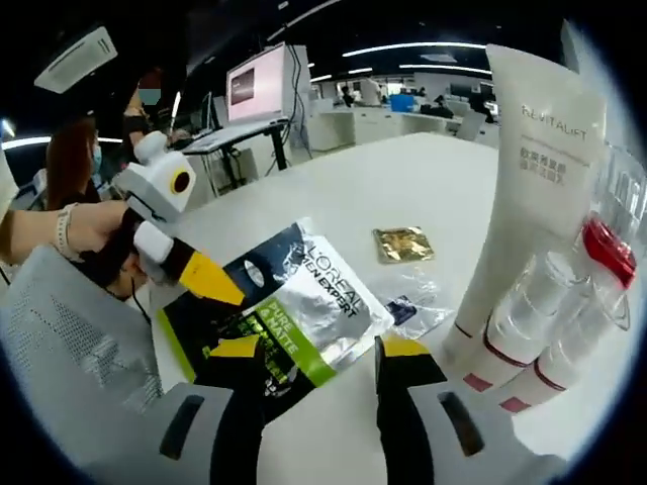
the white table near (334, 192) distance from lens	37.5 centimetres
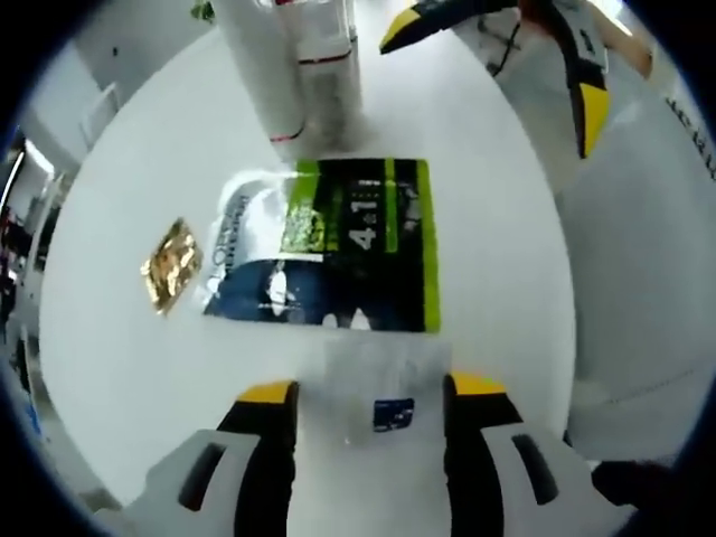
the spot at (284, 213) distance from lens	15.1 centimetres
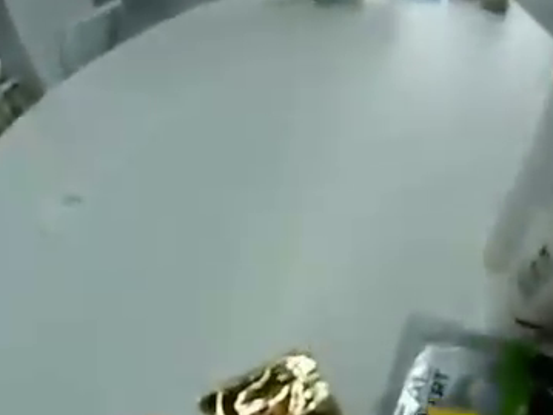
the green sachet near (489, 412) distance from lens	11.1 centimetres
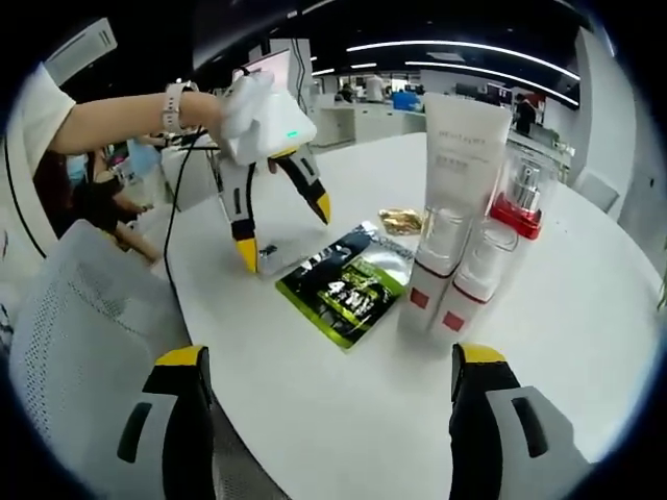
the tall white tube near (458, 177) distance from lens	12.3 centimetres
